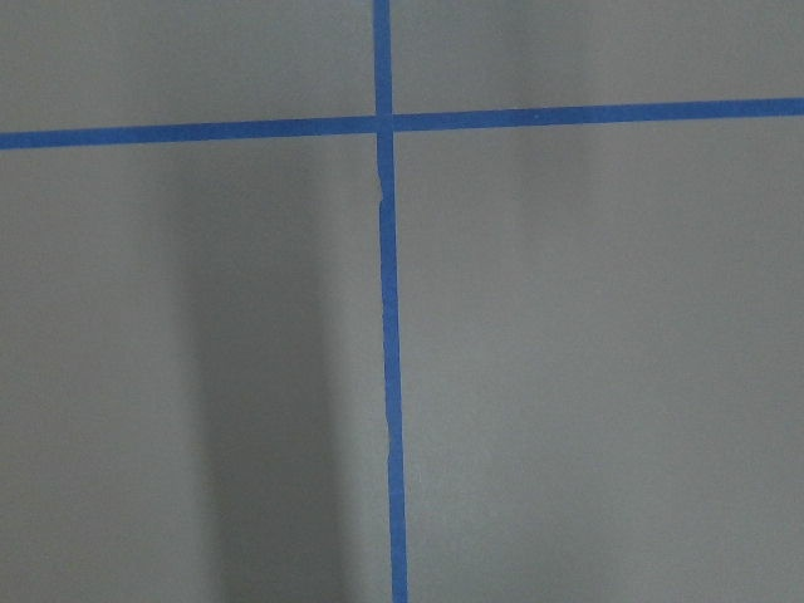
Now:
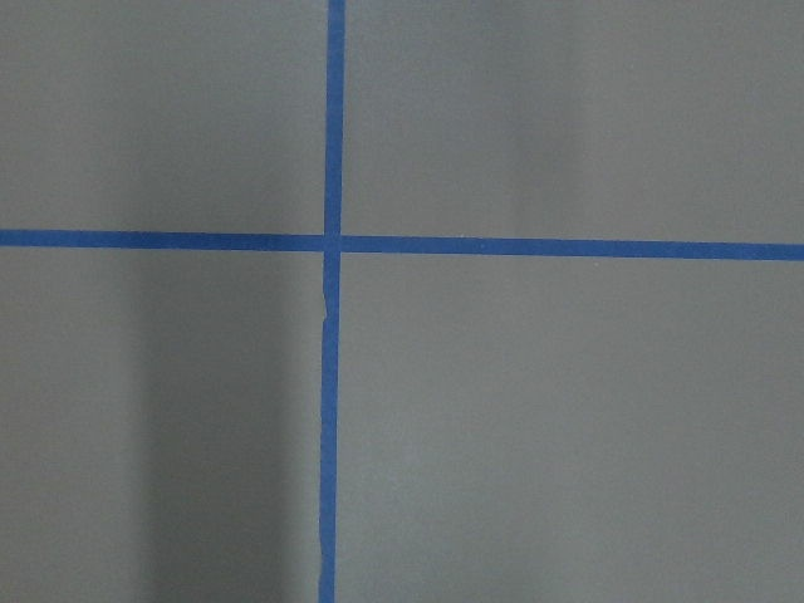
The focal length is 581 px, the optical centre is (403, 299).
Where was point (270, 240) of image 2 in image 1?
[322, 124]
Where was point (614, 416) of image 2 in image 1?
[681, 287]
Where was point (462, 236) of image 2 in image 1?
[517, 108]
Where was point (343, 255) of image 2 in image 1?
[396, 135]
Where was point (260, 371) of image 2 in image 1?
[319, 257]
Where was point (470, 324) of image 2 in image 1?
[528, 199]
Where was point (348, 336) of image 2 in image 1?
[404, 218]
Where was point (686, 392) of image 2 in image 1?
[757, 259]
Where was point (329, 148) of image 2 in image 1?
[376, 25]
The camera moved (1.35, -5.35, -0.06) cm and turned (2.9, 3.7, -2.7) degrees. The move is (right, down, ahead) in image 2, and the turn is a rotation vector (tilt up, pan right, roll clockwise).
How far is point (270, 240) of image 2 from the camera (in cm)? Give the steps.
Same point in image 1: (322, 124)
Lens distortion: small
Without the rotation = (322, 124) rotated by (-2.9, -3.7, 2.7) degrees = (292, 149)
Parallax in y = 149 - 240 = -91 px
Pixels from centre = 149 - 299 = -150 px
Depth = (focal length * move down - pixels from centre * move ahead) / parallax = (581 * (-5.35) - (-150) * (-0.06)) / (-91) = (-3108.35 - 9) / (-91) = -3117.35 / (-91) = 34.3 cm
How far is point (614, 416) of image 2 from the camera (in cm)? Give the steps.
Same point in image 1: (681, 287)
Lens distortion: small
Without the rotation = (681, 287) rotated by (-2.9, -3.7, 2.7) degrees = (636, 328)
Parallax in y = 328 - 416 = -88 px
Pixels from centre = 328 - 299 = 29 px
Depth = (focal length * move down - pixels from centre * move ahead) / parallax = (581 * (-5.35) - 29 * (-0.06)) / (-88) = (-3108.35 - (-1.74)) / (-88) = -3106.61 / (-88) = 35.3 cm
